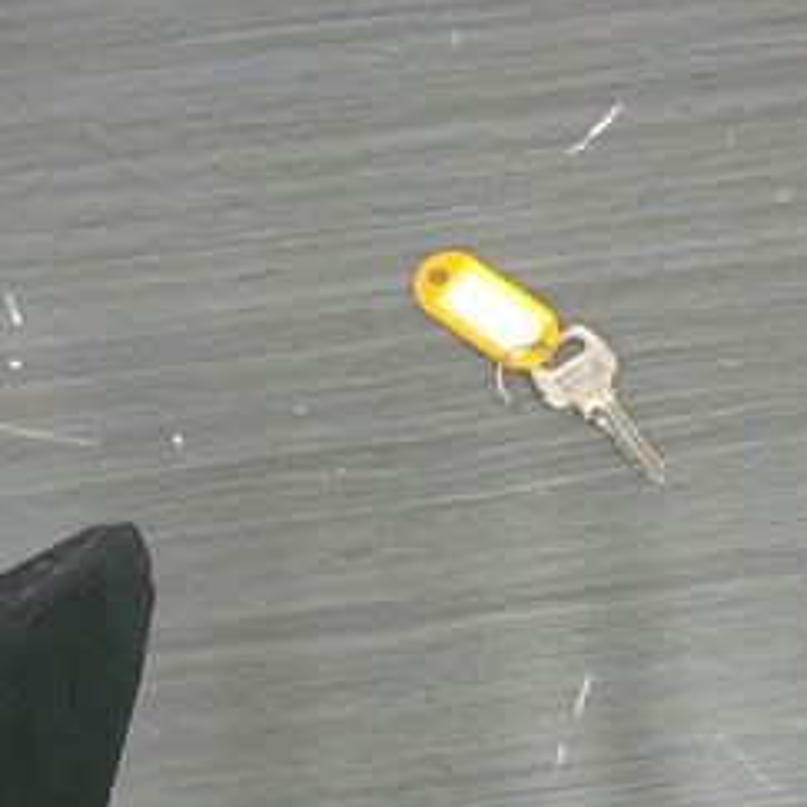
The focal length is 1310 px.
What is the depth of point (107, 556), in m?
0.14
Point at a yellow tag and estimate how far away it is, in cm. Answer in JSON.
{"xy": [459, 290], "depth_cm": 38.4}
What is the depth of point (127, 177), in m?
0.40
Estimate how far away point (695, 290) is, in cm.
39.0
